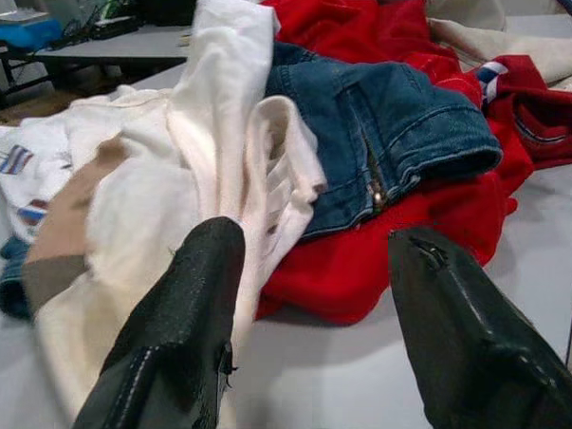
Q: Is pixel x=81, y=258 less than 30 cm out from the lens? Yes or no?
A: Yes
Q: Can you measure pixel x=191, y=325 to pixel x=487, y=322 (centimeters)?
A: 4.8 cm
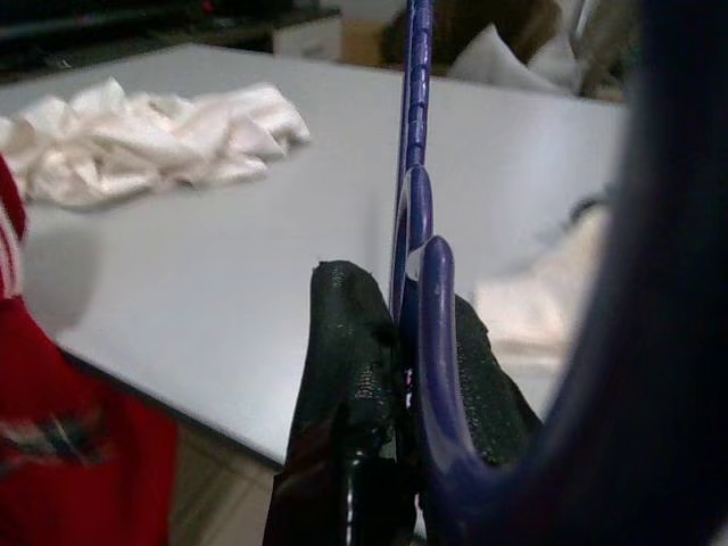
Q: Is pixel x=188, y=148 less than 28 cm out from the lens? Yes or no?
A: No
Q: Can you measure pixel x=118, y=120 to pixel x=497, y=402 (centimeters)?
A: 43.9 cm
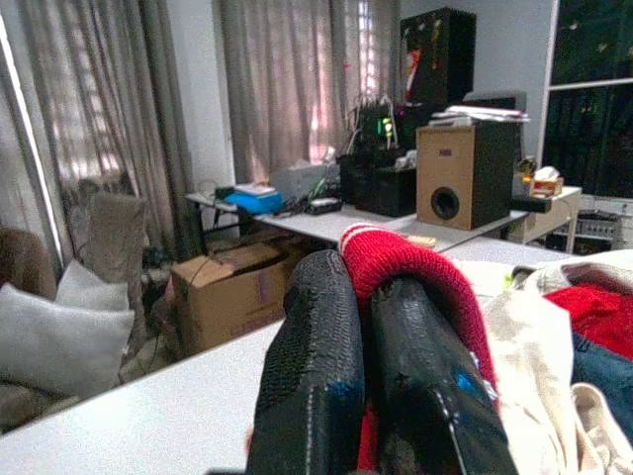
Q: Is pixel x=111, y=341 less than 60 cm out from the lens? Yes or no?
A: No
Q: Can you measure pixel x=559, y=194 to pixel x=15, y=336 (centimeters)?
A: 186.0 cm
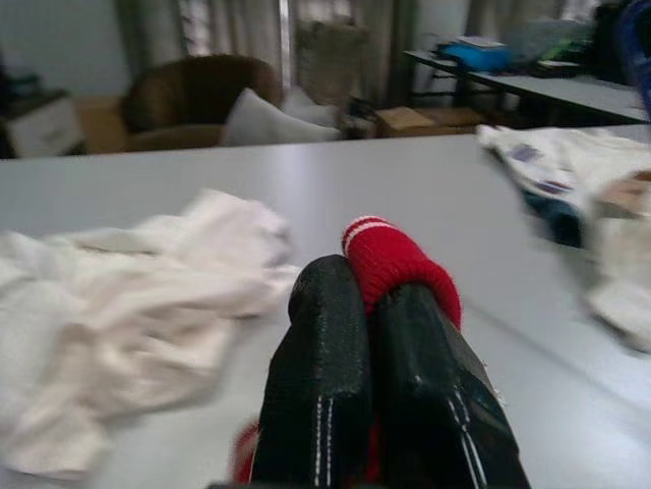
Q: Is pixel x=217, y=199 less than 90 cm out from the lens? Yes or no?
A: Yes
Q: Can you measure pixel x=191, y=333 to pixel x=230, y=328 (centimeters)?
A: 3.0 cm
